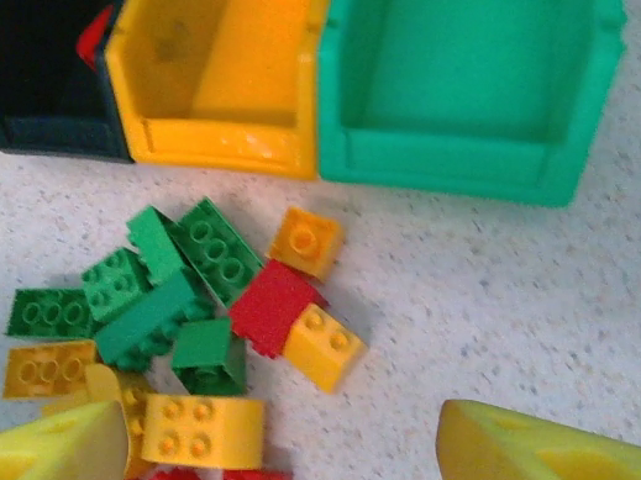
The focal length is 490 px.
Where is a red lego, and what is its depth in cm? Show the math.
Pixel: (278, 294)
Edge pixels: (249, 340), (302, 277)
Span in pixels = √((302 - 249)² + (340 - 277)²) = 82 px
True span ≈ 4.2 cm
Distance = focal length · true span / span in pixels = 490 · 4.2 / 82 = 25.1 cm
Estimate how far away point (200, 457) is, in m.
0.220
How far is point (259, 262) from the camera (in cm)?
26.0
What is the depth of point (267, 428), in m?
0.256
